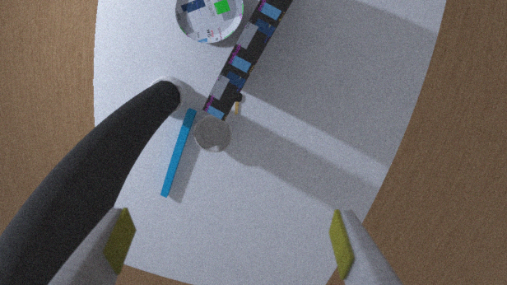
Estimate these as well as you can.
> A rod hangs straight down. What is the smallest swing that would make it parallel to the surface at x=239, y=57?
90 degrees
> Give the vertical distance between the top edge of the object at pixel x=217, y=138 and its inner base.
35 millimetres
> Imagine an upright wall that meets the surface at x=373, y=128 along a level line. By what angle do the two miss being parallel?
90 degrees
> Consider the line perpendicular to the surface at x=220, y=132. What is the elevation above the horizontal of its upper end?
90 degrees
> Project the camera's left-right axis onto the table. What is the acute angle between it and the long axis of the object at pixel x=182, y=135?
66 degrees
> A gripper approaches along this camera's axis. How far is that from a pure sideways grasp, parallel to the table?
65 degrees
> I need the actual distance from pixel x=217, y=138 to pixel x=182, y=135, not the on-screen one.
85 millimetres
